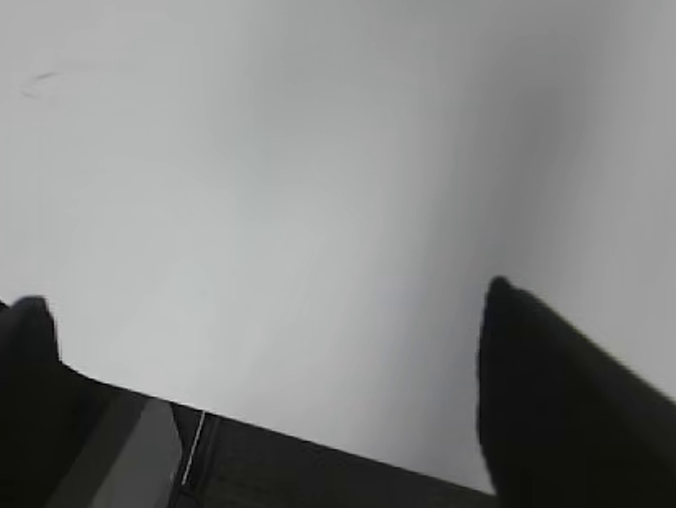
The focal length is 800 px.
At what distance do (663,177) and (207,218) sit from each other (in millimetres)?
194

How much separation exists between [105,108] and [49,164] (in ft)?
0.112

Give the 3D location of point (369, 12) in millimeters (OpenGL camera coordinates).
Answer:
(13, 102, -333)

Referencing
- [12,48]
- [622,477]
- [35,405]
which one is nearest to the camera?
[622,477]

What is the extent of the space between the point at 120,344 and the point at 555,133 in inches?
8.20

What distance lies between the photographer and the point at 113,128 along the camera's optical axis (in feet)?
1.100

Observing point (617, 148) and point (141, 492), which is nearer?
point (617, 148)

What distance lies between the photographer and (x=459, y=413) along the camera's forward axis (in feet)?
1.195

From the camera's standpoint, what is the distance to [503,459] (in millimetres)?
116

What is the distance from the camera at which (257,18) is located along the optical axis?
331mm

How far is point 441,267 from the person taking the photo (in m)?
0.353

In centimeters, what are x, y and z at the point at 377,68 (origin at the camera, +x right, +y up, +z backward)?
(1.7, 7.9, -33.7)

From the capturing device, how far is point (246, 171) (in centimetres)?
34.1

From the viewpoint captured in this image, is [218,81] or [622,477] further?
[218,81]

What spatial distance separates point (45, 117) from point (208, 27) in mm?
80

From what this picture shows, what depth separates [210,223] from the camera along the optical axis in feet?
1.130

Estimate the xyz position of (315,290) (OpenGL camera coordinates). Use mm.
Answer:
(-10, -16, -352)

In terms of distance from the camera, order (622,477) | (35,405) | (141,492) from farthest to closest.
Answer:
(141,492)
(35,405)
(622,477)

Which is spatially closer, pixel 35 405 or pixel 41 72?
pixel 35 405

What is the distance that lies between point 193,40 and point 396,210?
113mm

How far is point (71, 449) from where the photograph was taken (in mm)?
847

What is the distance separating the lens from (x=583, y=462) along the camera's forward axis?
0.093 m

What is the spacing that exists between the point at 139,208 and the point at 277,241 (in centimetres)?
6.1
